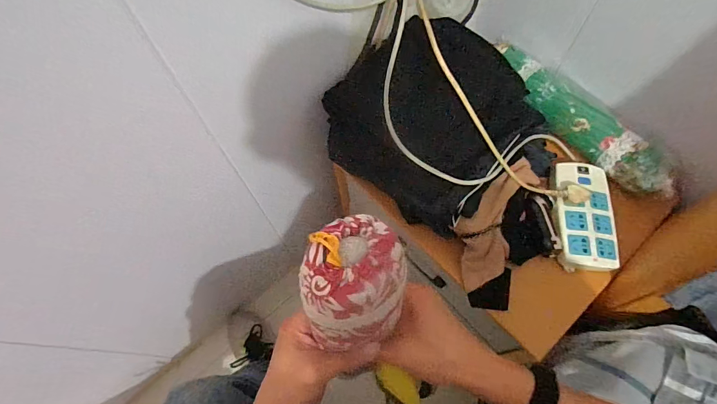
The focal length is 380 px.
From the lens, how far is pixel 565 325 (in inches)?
23.28

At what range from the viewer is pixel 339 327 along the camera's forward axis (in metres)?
0.296

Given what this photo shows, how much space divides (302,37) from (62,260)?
0.606m

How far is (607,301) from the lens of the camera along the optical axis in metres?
0.624

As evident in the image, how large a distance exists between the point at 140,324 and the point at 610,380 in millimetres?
970

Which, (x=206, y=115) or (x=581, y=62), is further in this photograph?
(x=581, y=62)

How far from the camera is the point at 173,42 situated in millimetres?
414

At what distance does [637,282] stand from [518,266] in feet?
0.587

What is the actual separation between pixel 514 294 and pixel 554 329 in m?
0.076

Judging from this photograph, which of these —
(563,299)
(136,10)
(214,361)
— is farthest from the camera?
(214,361)

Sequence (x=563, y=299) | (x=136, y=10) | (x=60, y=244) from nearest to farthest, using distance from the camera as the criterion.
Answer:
(x=136, y=10) → (x=563, y=299) → (x=60, y=244)

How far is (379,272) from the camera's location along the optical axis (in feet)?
0.858

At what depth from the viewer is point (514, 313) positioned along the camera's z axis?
23.44 inches

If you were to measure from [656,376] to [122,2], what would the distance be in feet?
2.519

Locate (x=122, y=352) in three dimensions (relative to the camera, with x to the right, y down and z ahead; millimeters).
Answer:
(-579, 369, 922)

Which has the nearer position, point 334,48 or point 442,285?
point 334,48

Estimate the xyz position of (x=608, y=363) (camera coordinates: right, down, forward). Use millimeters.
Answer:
(364, 234, 547)

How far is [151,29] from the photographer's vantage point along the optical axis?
384mm

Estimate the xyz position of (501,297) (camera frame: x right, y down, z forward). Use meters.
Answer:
(0.225, 0.150, 0.591)

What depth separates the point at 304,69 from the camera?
1.903 ft

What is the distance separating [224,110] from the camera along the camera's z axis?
0.539m

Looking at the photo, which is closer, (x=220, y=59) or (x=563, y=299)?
(x=220, y=59)

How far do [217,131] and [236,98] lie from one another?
56mm
